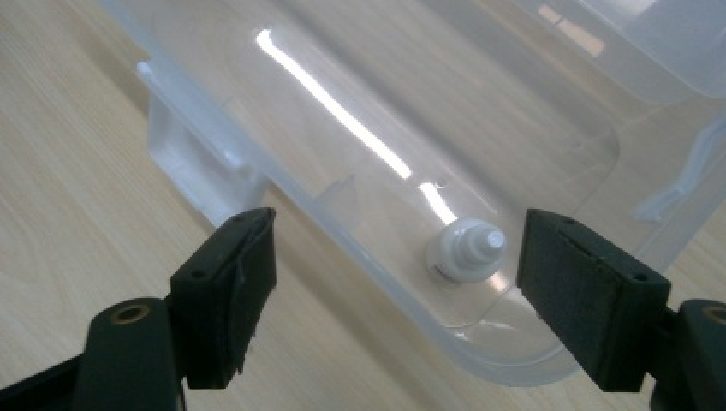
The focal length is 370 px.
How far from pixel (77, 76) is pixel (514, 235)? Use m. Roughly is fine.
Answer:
That's roughly 0.31 metres.
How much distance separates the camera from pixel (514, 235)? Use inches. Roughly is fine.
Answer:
9 inches from the camera.
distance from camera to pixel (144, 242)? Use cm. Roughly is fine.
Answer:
About 23 centimetres.
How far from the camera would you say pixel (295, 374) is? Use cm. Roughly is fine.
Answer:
21 centimetres or so.
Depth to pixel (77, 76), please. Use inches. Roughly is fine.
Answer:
Looks like 10 inches.
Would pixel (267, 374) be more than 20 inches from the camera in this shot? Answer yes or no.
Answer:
No.
